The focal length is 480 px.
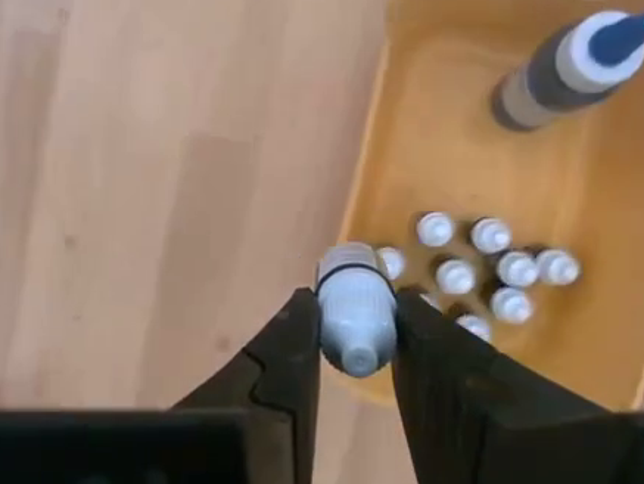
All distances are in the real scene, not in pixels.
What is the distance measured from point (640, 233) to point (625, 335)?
5.0cm

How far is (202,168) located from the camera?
11.67 inches

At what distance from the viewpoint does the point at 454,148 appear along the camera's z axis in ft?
0.927

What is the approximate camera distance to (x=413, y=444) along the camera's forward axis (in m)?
0.087

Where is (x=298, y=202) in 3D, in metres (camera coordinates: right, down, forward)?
(-0.015, -0.024, 0.293)

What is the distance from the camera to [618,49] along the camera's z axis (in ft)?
0.581

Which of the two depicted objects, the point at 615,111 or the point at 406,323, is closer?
the point at 406,323

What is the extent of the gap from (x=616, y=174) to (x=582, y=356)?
98 mm

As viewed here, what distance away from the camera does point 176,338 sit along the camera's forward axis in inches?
12.01

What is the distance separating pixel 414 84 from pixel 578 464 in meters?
0.265

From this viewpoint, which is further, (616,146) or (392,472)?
(392,472)

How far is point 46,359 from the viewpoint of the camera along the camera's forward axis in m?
0.314

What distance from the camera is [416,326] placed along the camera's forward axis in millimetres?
85

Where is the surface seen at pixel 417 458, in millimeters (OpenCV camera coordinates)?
(17, 38, 86)

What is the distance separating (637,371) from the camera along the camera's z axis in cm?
21.7

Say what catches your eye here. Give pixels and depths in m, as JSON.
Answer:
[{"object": "held food coloring bottle", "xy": [354, 306], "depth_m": 0.092}]

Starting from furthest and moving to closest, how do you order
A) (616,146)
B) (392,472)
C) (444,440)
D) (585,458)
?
(392,472)
(616,146)
(444,440)
(585,458)

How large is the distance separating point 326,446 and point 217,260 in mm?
136
